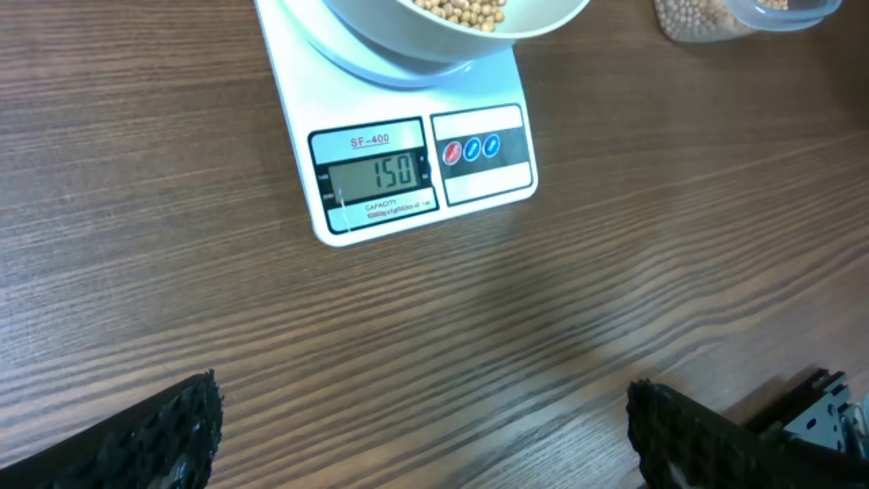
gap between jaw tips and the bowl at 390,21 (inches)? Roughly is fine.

About 6 in

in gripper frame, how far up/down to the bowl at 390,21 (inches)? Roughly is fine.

Up: 3 in

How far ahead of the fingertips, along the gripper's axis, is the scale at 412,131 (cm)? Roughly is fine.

About 19 cm

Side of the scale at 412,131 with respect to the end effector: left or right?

Left

